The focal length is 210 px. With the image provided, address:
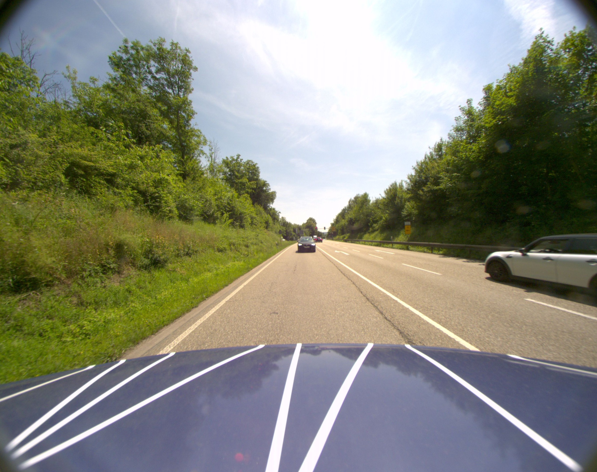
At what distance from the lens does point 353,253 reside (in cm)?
1846

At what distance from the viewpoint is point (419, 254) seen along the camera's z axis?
54.3 ft

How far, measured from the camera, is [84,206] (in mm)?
7128

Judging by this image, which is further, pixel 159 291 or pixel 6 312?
pixel 159 291

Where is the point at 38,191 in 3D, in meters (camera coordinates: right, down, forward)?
(-7.53, -1.27, 6.17)

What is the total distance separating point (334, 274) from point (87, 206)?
30.2 ft

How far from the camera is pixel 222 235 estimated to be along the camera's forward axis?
48.5ft

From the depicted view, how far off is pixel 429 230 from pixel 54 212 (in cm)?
2729

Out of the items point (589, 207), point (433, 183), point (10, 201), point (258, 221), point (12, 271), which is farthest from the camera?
point (258, 221)

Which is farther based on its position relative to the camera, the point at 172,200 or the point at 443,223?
the point at 443,223

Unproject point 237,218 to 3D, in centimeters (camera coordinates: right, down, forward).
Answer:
(-654, -179, 2267)

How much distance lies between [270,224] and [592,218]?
36.5m

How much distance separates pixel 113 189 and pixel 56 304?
21.3 ft

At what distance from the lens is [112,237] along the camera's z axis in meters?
6.11

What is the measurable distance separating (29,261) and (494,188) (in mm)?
20556

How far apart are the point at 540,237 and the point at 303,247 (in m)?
14.8

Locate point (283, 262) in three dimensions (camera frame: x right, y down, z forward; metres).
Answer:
(-0.95, 1.72, 13.55)

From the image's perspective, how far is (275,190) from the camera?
58445 mm

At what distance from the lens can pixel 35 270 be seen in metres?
3.87

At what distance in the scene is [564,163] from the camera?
10916 mm

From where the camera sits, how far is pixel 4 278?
3.66m

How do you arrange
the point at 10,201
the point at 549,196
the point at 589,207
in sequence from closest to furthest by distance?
the point at 10,201
the point at 589,207
the point at 549,196

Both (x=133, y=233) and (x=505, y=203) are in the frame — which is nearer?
(x=133, y=233)
